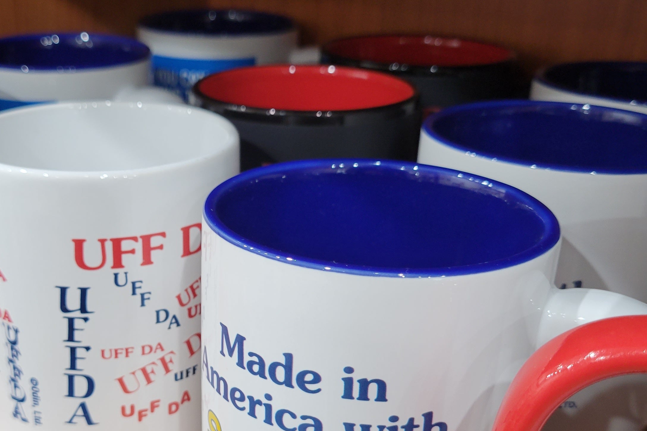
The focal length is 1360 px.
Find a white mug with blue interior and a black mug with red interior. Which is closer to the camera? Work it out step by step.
White mug with blue interior: pixel (61, 68), depth ~ 51.3 cm
Black mug with red interior: pixel (313, 112), depth ~ 43.2 cm
Depths: 43.2 < 51.3
Answer: black mug with red interior
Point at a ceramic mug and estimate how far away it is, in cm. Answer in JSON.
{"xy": [90, 282], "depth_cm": 39.1}
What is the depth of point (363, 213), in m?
0.389
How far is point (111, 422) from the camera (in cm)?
41.4
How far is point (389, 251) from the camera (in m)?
0.395
